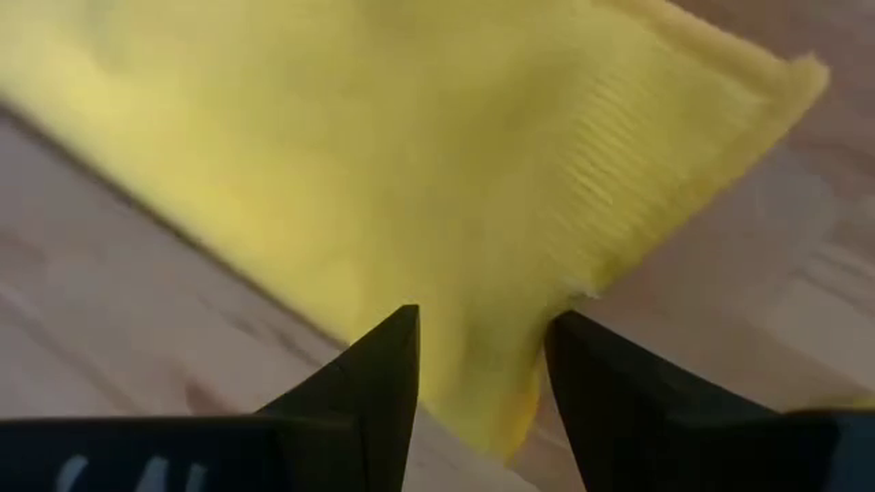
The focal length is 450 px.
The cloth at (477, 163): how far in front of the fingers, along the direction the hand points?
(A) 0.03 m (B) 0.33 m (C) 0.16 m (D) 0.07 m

(A) 0.03 m

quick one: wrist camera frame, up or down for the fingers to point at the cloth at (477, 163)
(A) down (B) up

(B) up

